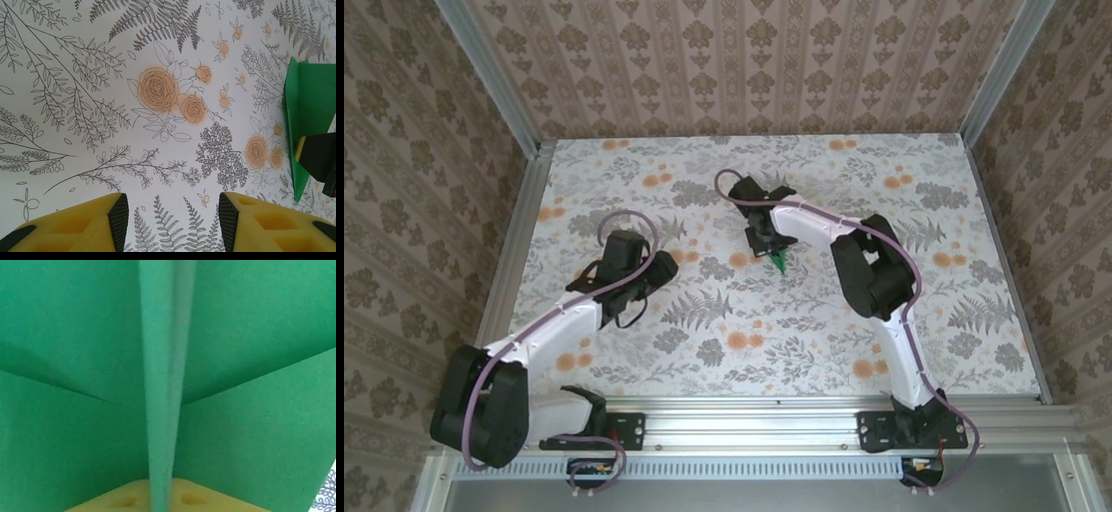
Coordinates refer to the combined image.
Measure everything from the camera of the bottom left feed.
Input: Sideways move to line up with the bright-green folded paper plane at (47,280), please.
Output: About 2 cm to the left, I think.
